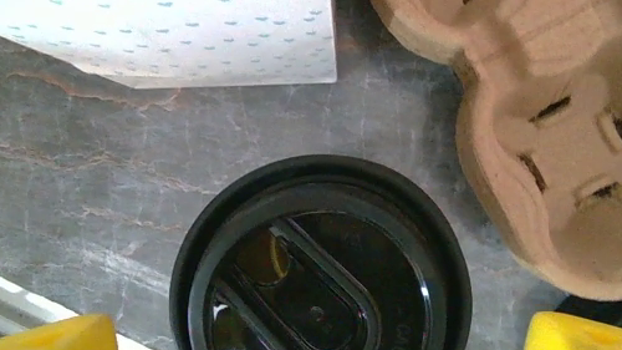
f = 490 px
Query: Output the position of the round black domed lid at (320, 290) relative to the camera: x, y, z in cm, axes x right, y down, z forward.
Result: 0.0, 3.8, 13.6
